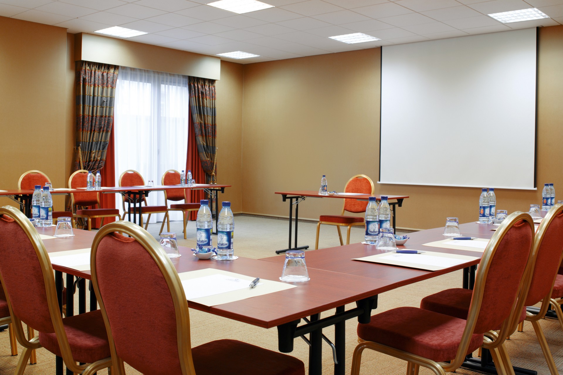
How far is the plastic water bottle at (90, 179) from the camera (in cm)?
627.3
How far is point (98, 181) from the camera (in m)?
6.273
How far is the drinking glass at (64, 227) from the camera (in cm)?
268.6
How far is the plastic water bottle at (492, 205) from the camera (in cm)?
372.3
